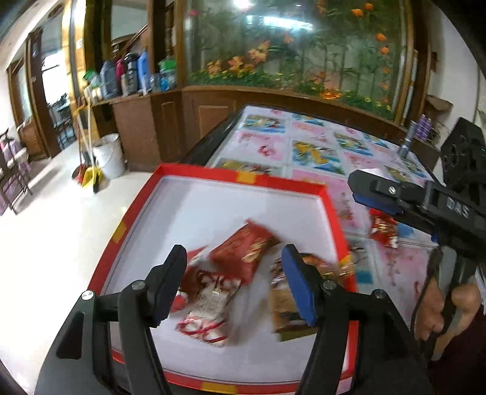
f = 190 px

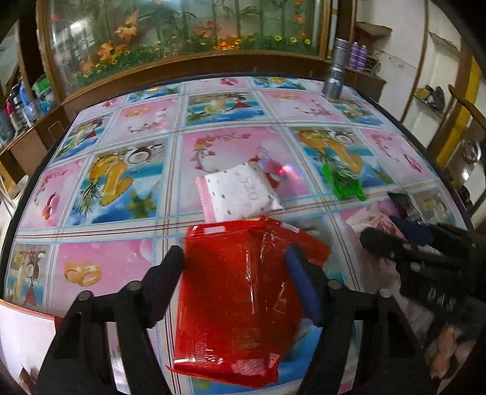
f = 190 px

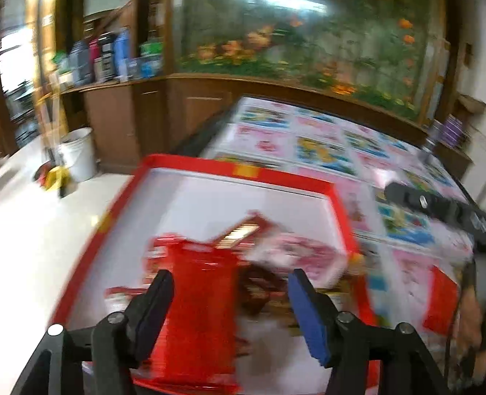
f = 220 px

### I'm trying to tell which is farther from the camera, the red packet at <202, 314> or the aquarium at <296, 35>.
The aquarium.

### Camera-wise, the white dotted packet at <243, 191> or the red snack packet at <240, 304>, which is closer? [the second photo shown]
The red snack packet.

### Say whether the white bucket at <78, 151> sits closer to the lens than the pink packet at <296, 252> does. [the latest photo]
No.

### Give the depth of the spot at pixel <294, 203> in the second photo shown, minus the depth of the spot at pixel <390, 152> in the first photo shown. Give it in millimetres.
-322 millimetres.

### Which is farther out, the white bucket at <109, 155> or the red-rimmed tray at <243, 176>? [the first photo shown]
The white bucket.

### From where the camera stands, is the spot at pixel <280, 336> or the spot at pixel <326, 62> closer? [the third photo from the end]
The spot at pixel <280, 336>.

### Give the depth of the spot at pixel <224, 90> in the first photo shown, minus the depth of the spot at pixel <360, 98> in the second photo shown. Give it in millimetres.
816 millimetres.

